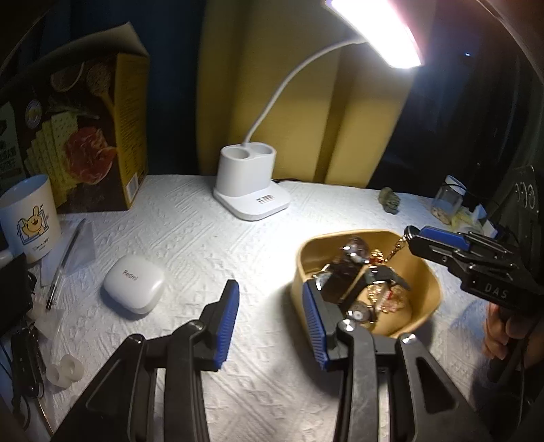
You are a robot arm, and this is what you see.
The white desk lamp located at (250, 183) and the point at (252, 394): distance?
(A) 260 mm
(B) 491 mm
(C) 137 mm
A
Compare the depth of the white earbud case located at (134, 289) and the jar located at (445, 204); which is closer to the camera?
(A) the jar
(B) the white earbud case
B
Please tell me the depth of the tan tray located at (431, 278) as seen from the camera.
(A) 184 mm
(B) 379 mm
A
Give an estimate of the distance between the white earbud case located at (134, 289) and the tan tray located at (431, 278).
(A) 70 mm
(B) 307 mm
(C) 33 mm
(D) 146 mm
B
